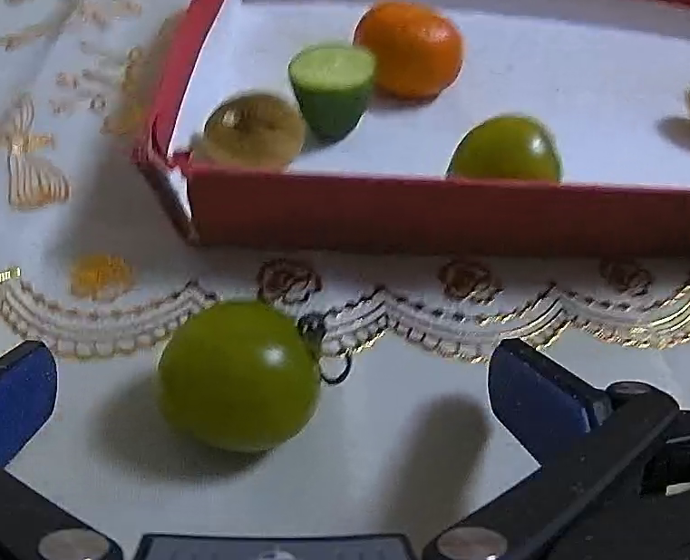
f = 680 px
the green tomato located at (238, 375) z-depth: 13 cm.
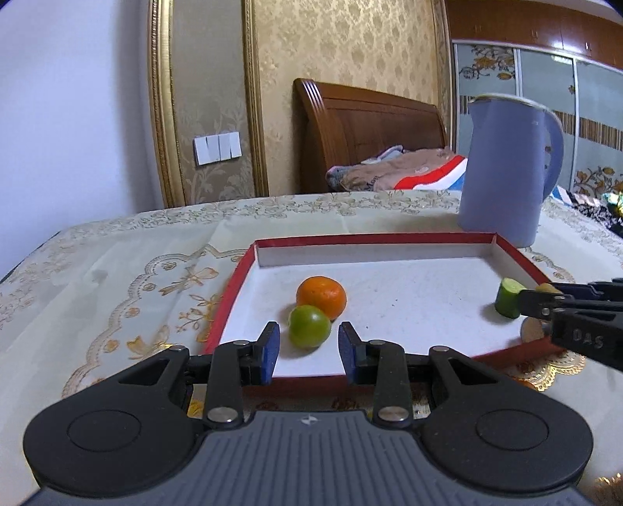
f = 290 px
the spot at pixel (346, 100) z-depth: 128 cm.
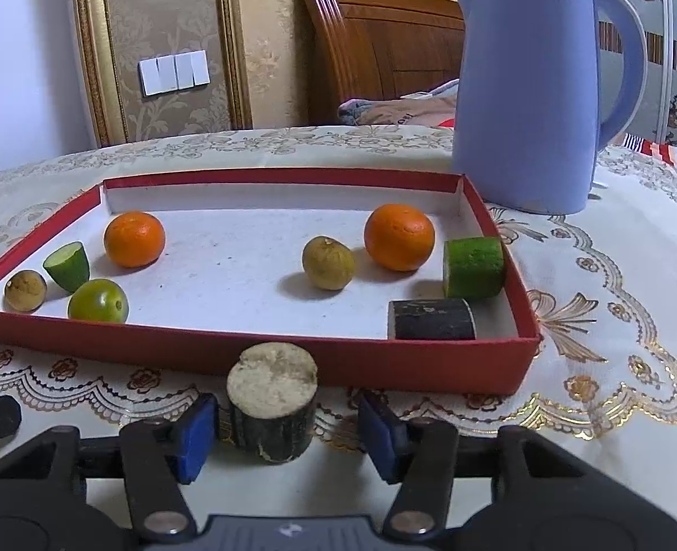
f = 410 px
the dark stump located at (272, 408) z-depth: 12 cm.
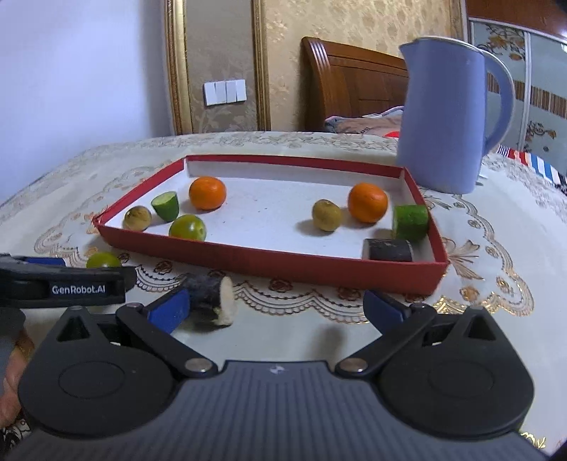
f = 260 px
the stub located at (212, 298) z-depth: 14 cm.
